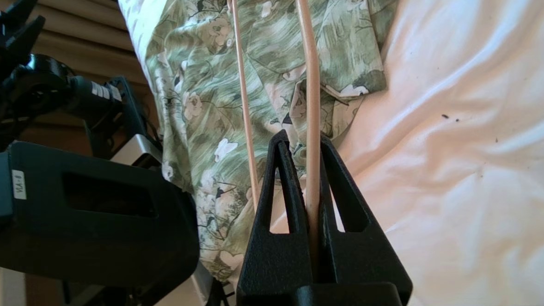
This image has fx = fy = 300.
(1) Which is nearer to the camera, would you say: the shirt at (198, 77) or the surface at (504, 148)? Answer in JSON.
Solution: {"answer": "surface at (504, 148)"}
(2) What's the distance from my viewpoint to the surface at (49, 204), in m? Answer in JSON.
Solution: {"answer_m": 0.343}
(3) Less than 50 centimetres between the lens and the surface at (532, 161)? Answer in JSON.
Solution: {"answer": true}
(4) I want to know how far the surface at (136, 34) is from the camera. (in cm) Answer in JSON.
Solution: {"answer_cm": 68.8}
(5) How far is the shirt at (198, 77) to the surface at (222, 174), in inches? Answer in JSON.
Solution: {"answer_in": 6.6}
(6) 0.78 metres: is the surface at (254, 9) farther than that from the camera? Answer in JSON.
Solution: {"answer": false}
